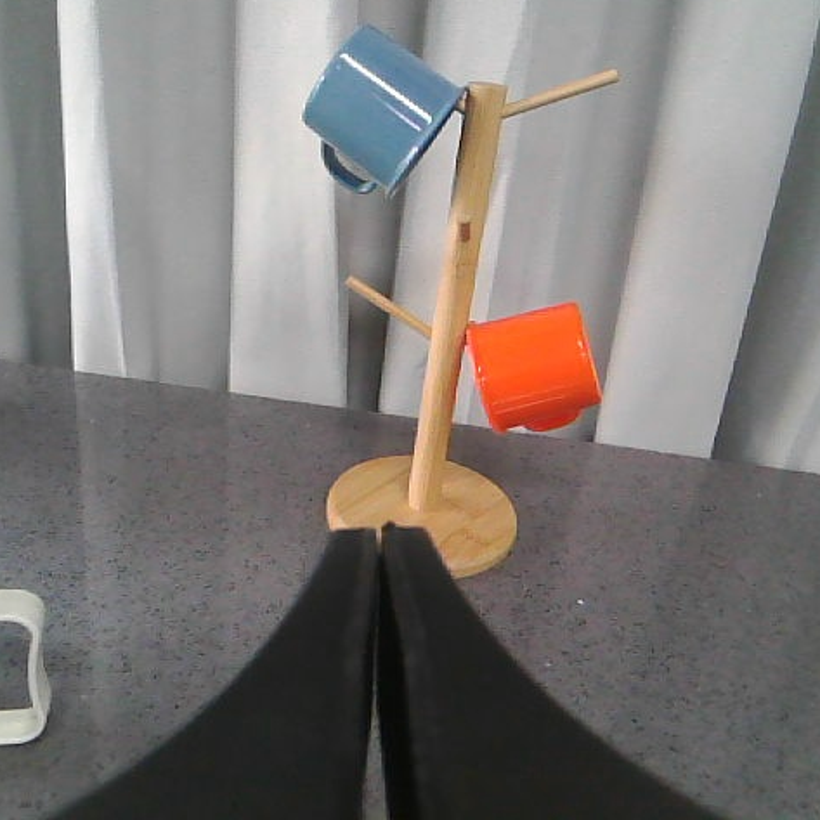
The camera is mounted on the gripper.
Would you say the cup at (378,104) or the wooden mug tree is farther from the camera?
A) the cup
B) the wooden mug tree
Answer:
B
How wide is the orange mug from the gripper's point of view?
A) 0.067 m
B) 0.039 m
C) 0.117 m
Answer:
A
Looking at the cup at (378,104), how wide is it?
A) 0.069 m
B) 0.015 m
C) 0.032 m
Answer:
A
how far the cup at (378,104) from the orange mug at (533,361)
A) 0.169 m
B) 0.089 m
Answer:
A
